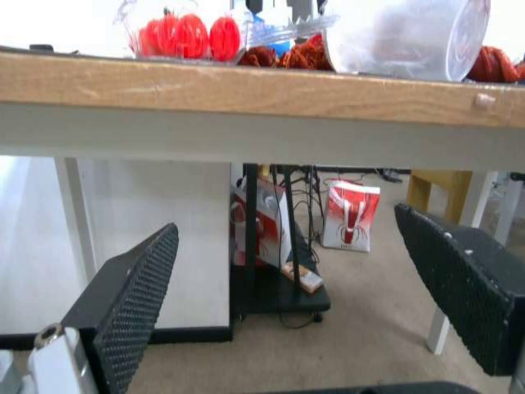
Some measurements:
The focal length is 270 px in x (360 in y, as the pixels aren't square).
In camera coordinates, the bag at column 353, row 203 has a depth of 155.0 cm.
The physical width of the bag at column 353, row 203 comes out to 27.7 cm.
